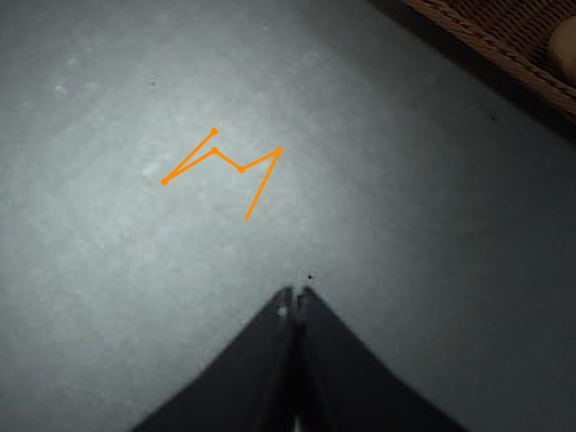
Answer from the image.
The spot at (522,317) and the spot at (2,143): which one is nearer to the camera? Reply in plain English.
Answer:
The spot at (522,317) is nearer.
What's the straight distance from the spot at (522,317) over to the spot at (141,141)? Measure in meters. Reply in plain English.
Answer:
Roughly 0.333 m in a straight line.
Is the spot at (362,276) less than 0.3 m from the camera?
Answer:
no
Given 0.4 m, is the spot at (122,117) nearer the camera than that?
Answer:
no
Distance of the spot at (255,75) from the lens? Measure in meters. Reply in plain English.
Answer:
0.624 m or so.
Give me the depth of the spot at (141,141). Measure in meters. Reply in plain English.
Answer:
The depth is 0.614 m.
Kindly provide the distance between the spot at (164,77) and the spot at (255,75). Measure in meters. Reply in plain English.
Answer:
About 0.084 m, straight-line.
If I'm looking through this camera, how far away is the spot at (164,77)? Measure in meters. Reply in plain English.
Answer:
It's roughly 0.642 m from the lens.
